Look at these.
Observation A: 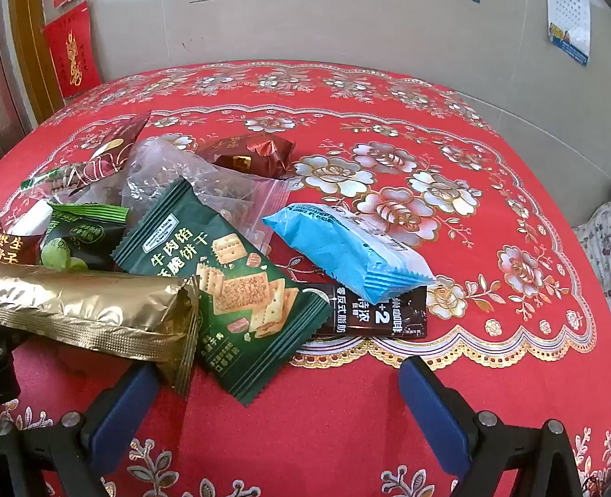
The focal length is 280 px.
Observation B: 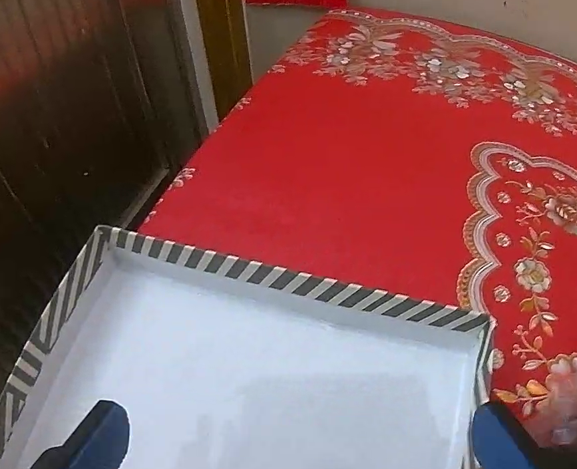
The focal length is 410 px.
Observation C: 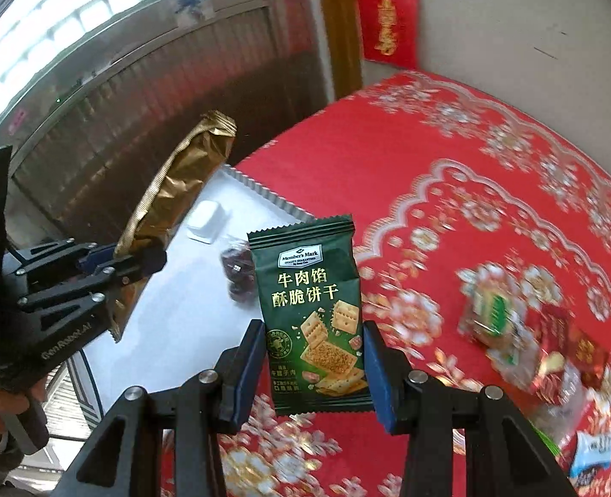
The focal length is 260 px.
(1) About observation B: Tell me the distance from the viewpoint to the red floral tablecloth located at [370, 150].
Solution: 316 mm
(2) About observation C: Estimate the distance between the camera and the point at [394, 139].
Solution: 333 mm
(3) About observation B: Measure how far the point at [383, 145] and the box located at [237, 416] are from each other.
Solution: 234 mm
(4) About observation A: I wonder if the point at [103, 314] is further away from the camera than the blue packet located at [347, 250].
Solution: no
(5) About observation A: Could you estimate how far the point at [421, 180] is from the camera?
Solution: 215 mm
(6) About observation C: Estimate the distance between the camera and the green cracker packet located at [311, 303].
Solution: 115 mm
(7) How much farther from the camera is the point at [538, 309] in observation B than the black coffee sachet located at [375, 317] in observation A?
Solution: 98 mm
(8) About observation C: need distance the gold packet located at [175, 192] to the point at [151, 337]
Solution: 174 mm
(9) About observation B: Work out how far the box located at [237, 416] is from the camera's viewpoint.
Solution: 186 mm
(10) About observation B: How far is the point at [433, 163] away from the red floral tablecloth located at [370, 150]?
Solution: 51 mm
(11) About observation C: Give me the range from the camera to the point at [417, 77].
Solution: 446 mm
